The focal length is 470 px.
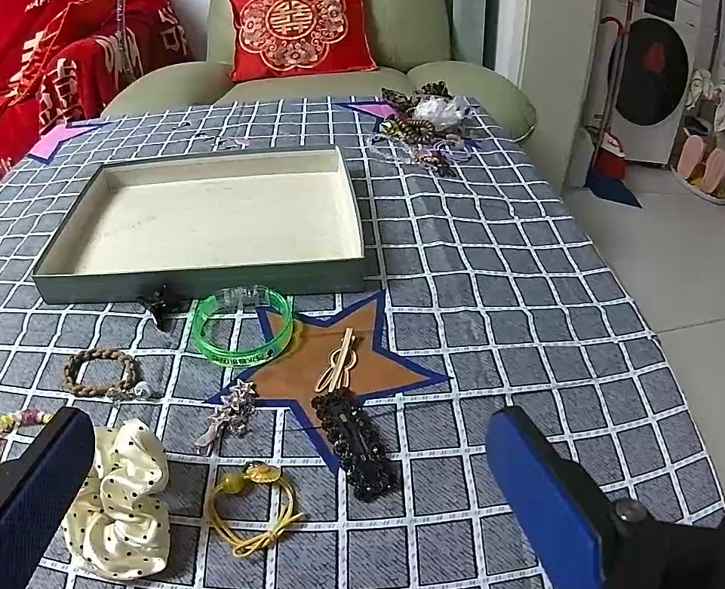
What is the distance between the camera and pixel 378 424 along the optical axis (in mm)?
295

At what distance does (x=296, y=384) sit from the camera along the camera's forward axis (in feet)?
1.03

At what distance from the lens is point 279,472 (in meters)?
0.26

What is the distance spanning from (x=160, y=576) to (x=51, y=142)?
717 mm

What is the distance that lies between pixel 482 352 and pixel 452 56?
134.6 cm

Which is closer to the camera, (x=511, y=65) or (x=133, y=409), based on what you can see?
(x=133, y=409)

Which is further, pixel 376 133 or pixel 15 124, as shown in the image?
pixel 15 124

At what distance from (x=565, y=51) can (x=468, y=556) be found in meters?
1.48

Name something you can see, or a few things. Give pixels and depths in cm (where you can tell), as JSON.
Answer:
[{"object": "yellow hair tie", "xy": [253, 508]}, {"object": "empty grey-green tray", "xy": [195, 286], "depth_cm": 35.7}, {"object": "gold pin", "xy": [339, 361], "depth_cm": 32.9}, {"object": "green bangle", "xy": [242, 329]}, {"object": "black beaded clip", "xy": [357, 444], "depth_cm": 27.8}, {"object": "cream dotted scrunchie", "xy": [120, 501], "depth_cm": 20.1}]

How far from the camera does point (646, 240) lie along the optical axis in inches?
58.32

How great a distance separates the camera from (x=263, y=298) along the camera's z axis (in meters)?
0.37

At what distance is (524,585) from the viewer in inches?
8.50

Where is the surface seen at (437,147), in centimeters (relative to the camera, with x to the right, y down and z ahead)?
(10.5, -19.5, 59.8)

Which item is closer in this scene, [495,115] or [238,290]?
[238,290]

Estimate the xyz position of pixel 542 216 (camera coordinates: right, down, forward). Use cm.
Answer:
(20.4, -8.5, 48.9)

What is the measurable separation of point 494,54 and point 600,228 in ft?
2.32

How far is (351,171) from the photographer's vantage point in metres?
0.54

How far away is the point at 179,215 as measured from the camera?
1.487 ft
